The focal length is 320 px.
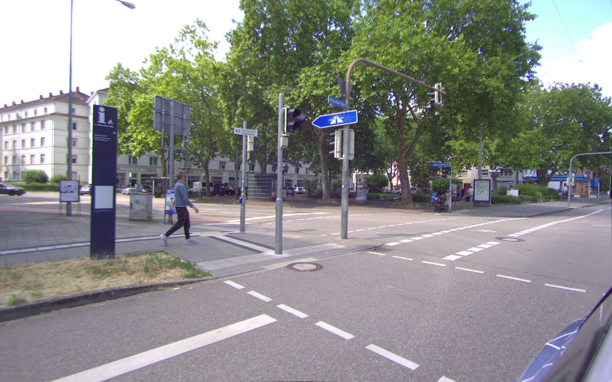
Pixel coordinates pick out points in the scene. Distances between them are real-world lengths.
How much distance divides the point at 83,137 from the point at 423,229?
66.8 metres

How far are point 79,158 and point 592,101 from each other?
279ft

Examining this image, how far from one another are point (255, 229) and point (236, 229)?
70cm

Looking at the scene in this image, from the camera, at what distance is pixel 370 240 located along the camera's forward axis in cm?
895

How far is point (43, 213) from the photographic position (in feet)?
49.9

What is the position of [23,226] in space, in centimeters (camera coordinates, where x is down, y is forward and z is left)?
(119, 996, 876)

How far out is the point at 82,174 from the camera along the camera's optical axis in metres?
59.4

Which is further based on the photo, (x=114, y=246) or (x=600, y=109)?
(x=600, y=109)

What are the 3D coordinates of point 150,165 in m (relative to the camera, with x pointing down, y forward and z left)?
(-4.27, 63.22, 30.26)

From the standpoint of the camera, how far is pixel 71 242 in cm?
766

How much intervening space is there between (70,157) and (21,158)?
1292cm

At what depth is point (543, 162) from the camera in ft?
193

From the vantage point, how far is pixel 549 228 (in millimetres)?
12123

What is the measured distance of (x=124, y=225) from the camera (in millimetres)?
10489

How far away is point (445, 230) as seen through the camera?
36.3ft

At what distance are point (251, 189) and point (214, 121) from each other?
479 inches

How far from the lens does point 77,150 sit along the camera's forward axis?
58.8 metres

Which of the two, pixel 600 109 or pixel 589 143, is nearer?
pixel 600 109

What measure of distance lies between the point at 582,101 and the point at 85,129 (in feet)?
274

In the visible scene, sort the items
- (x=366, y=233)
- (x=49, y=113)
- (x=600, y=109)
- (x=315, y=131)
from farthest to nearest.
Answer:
(x=49, y=113)
(x=600, y=109)
(x=315, y=131)
(x=366, y=233)

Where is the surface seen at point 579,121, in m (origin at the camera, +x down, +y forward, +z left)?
(-9.57, 47.69, -41.79)

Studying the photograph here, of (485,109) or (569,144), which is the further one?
(569,144)

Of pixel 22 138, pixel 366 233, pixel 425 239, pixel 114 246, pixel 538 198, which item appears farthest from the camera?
pixel 22 138
